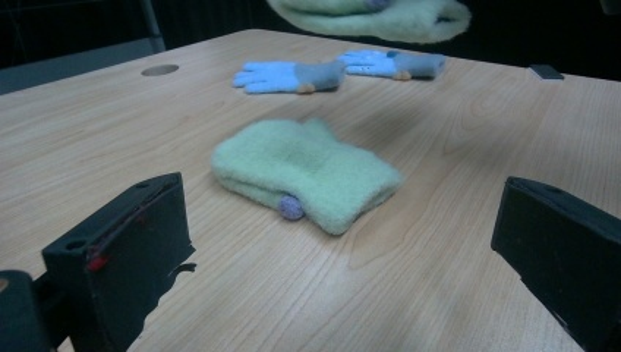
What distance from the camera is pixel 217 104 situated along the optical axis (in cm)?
33.0

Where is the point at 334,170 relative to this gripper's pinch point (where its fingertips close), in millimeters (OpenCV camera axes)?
(5, -11, 77)

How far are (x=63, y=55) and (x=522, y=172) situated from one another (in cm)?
162.9

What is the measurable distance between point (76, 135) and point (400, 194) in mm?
286

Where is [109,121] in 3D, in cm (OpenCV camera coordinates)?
(-19.8, -5.4, 31.1)

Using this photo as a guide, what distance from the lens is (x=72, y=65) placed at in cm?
128.9

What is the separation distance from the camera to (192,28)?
125.0 cm

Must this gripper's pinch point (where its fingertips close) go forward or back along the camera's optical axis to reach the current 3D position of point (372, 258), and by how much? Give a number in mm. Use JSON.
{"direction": "forward", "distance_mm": 49}

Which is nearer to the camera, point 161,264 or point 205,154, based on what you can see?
point 161,264

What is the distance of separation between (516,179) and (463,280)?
0.08 m

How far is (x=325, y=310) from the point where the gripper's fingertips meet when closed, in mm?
58

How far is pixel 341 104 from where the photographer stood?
317 mm

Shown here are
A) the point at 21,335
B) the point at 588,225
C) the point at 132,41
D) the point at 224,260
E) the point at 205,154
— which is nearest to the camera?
the point at 21,335

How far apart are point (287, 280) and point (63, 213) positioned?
15.5 cm

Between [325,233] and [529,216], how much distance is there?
110mm

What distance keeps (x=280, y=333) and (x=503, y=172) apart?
18.1 cm

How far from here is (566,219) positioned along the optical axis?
2.77 inches

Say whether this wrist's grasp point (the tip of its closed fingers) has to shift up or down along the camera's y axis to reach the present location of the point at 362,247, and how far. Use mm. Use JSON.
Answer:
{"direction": "down", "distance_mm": 30}

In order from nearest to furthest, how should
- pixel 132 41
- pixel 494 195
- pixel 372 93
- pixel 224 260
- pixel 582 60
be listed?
pixel 224 260, pixel 494 195, pixel 372 93, pixel 582 60, pixel 132 41

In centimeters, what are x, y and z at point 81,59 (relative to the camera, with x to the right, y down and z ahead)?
(-95.3, -48.6, 131.0)

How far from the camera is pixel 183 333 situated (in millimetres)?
134

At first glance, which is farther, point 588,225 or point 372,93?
point 372,93

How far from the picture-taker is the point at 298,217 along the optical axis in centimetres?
18.4

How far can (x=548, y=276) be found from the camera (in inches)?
2.97

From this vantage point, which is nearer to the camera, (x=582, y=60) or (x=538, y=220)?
(x=538, y=220)

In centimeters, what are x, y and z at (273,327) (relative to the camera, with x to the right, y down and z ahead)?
(-1.6, 6.4, 13.4)

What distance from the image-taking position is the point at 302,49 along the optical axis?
1.612 ft
